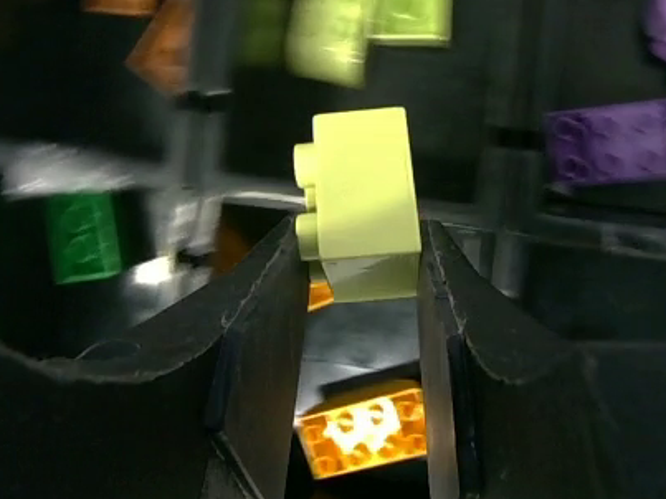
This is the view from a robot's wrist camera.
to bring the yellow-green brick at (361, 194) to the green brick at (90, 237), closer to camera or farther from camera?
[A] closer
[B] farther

B

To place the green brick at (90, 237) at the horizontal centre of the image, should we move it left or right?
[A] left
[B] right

B

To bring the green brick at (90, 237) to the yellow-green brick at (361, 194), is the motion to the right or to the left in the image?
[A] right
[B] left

A

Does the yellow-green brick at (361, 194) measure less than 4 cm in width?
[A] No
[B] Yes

B

